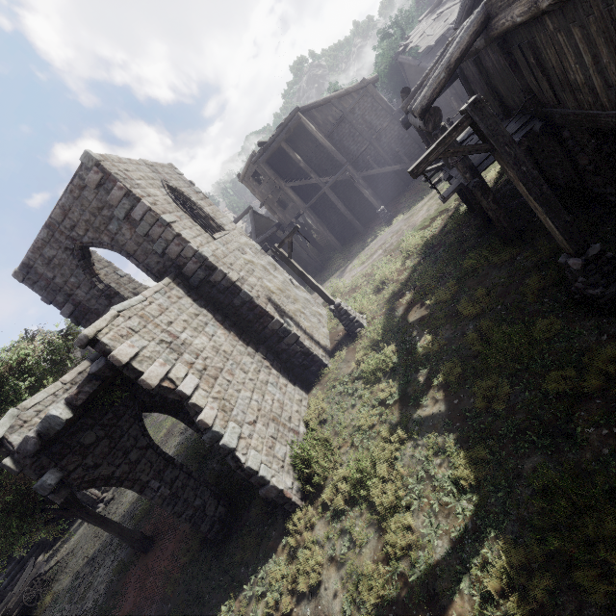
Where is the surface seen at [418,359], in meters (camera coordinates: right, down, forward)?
(3.39, 1.58, 9.46)

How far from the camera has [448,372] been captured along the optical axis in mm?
8094

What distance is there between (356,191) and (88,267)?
21.4 metres

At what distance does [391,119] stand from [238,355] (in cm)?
2308

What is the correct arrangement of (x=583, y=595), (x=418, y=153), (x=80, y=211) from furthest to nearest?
(x=418, y=153) > (x=80, y=211) > (x=583, y=595)

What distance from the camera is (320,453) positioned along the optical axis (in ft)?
28.4

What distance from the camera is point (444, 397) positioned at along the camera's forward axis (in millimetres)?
7715

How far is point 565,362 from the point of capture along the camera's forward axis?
19.3ft

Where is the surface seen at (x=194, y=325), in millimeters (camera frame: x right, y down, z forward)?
(-3718, 585, 10125)

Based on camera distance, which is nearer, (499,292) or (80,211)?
(499,292)

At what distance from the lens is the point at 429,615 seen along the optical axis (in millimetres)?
4836

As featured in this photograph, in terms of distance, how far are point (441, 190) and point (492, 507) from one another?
18.0 meters

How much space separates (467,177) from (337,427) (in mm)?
8554

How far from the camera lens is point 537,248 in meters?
8.95

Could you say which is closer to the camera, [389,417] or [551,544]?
[551,544]

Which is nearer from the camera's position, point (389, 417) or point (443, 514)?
point (443, 514)

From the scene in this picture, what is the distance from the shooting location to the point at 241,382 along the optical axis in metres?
9.86

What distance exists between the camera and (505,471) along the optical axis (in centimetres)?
542

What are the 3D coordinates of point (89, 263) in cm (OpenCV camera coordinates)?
(-827, -170, 1169)

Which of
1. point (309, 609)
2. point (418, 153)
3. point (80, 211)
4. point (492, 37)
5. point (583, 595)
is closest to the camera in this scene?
point (583, 595)

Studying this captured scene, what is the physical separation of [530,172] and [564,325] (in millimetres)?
3311

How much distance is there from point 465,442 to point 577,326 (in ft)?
10.9

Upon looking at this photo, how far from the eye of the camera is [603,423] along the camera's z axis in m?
4.86
